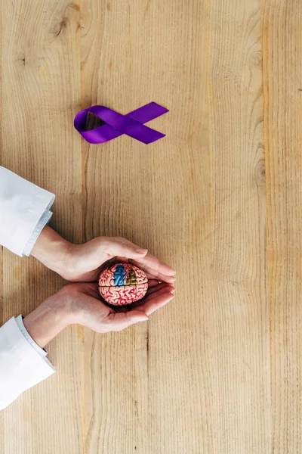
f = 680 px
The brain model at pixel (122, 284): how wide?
5.9 centimeters

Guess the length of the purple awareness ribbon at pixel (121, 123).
14.8 centimeters

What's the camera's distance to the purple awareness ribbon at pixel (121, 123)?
106.4 centimeters

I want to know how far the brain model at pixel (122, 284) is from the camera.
98.9 centimeters

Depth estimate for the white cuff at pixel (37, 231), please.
102.6 centimeters

